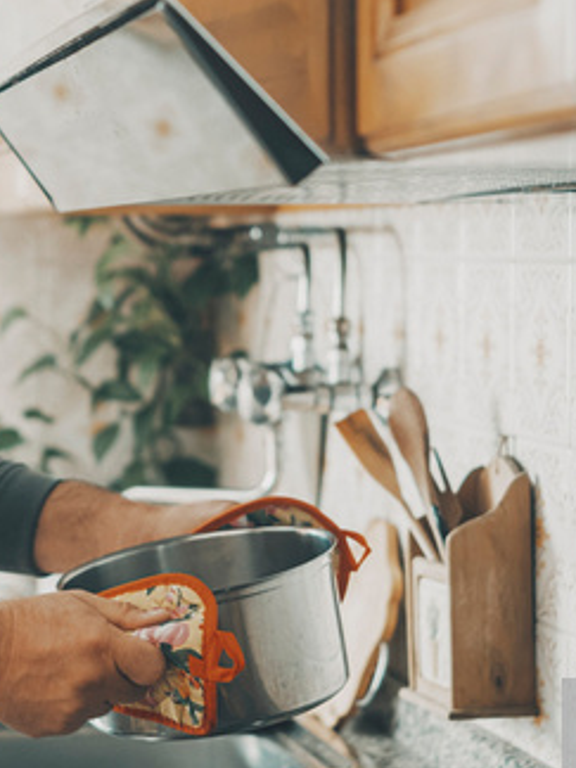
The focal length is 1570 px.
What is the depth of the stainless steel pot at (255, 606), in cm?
115.7
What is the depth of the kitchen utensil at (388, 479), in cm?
169.2
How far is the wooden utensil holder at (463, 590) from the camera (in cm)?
149.6
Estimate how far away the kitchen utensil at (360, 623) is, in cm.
178.2
